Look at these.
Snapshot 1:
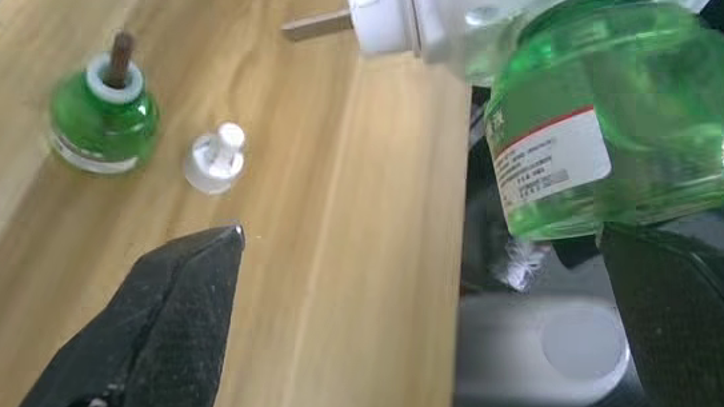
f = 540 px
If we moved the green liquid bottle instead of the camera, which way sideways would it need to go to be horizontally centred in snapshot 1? left
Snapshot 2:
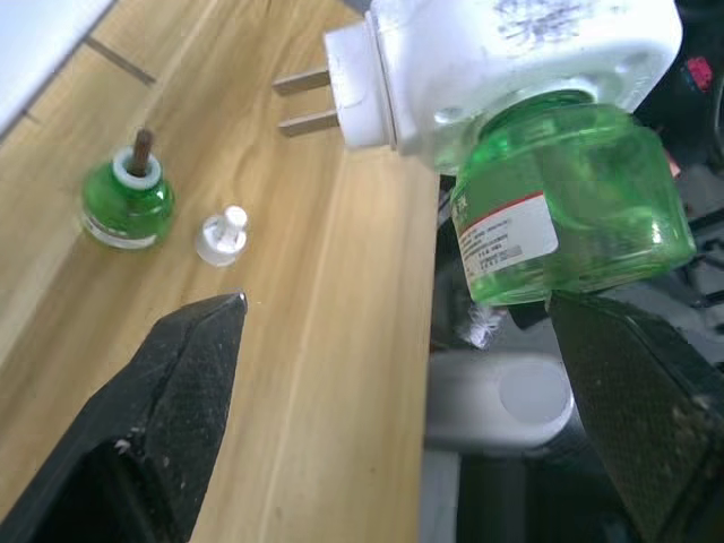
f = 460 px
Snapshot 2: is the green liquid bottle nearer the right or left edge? right
